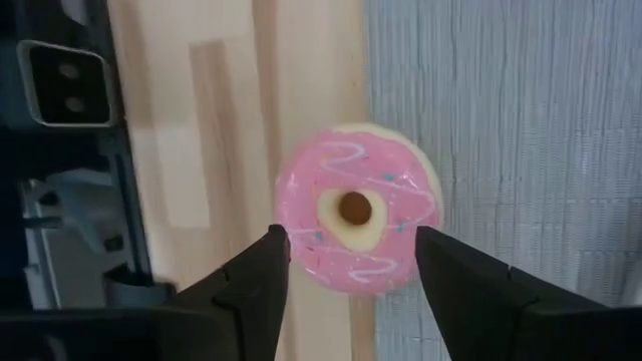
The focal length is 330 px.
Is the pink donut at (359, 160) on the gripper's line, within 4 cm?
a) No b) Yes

b

